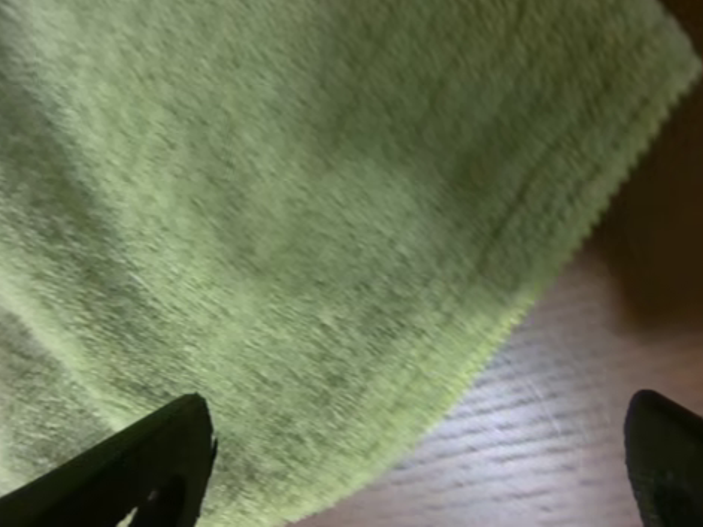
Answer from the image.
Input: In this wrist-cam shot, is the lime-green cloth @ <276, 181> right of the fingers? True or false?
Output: False.
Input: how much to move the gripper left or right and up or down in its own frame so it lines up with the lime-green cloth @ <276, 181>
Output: 32 mm left and 39 mm up.
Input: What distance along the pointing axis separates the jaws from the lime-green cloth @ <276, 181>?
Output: 41 mm.
